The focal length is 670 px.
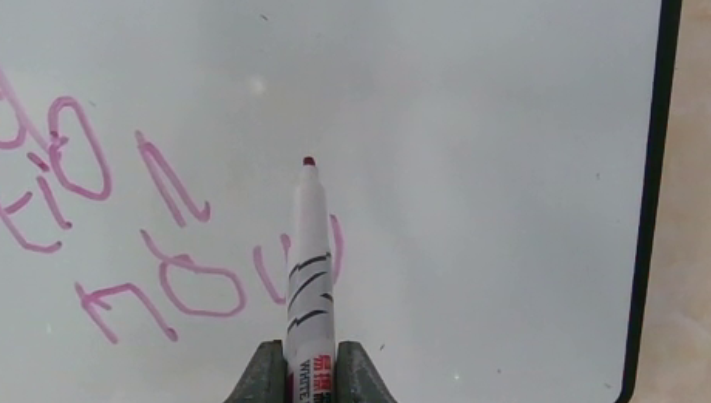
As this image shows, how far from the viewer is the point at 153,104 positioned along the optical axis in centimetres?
20.8

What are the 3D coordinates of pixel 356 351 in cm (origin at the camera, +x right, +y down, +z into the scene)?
(0.0, 2.9, 12.7)

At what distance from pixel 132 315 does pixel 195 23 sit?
0.12 metres

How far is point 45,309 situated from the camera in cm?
25.7

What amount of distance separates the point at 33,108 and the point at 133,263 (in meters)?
0.07

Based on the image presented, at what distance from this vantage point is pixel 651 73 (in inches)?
8.08

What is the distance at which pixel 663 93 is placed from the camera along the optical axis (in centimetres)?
21.0

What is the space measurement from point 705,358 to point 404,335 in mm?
168

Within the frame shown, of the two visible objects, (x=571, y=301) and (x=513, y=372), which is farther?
(x=513, y=372)

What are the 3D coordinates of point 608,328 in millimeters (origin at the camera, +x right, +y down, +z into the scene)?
(103, 52, 272)

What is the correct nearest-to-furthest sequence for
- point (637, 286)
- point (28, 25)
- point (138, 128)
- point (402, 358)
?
1. point (28, 25)
2. point (138, 128)
3. point (637, 286)
4. point (402, 358)

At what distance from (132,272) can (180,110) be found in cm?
7.3

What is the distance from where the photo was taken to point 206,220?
0.23m

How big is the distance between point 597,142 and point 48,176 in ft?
0.59

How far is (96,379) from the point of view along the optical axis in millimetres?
281

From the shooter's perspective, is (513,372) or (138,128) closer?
(138,128)

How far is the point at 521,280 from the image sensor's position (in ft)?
0.83

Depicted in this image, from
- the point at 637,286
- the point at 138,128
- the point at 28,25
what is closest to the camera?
the point at 28,25

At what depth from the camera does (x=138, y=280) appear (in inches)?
9.81

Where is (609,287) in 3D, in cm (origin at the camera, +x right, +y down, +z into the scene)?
(9.8, 3.4, 25.9)

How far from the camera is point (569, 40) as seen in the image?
0.653 ft

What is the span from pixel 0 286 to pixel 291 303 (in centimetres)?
16.6

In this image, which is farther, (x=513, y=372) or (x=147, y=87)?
(x=513, y=372)
